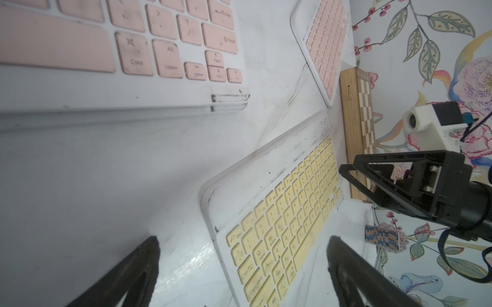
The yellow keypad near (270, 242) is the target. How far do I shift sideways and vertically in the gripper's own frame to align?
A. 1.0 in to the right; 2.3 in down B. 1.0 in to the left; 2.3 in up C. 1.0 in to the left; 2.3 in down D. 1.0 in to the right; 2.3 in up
A

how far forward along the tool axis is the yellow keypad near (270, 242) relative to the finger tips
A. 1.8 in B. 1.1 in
A

